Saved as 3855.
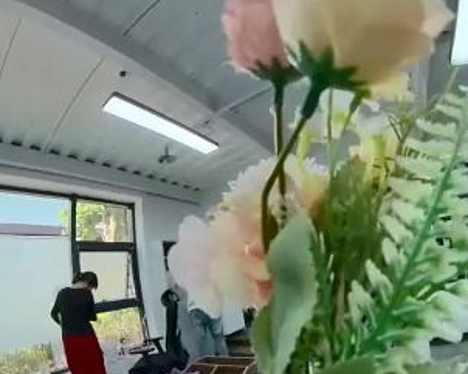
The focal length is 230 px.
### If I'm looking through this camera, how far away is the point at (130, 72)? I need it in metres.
1.89

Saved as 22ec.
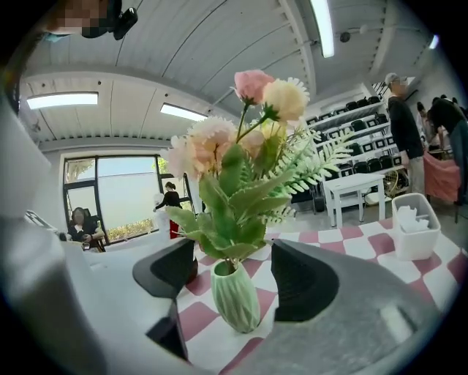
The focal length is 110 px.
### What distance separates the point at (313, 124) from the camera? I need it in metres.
1.79

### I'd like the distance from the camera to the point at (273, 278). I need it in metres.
0.19

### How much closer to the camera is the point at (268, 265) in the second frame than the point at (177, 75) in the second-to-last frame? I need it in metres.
1.87

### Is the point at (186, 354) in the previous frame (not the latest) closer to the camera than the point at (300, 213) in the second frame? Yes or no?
yes

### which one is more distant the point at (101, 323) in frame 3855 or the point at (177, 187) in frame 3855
point at (177, 187) in frame 3855

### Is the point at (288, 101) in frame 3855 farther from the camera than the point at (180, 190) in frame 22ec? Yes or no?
no

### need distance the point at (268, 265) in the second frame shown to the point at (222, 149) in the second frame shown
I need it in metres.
0.29

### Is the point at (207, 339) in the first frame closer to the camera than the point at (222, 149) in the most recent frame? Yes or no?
no

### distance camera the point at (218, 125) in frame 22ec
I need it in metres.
0.10

